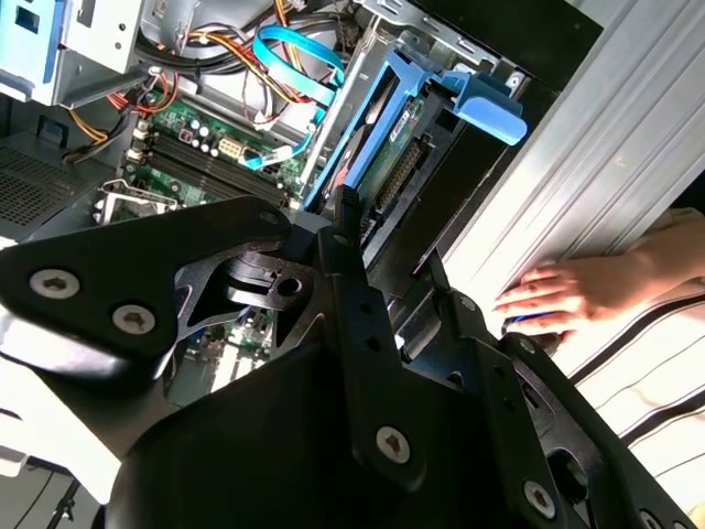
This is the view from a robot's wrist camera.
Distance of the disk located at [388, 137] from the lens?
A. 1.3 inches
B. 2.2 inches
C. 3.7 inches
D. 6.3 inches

D

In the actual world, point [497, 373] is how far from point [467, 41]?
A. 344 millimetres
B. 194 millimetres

B

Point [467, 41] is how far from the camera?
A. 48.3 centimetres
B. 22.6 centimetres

B

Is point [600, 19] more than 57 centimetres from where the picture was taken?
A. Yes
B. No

B

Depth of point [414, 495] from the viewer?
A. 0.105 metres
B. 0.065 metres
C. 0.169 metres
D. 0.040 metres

B

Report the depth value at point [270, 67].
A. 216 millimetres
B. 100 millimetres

A

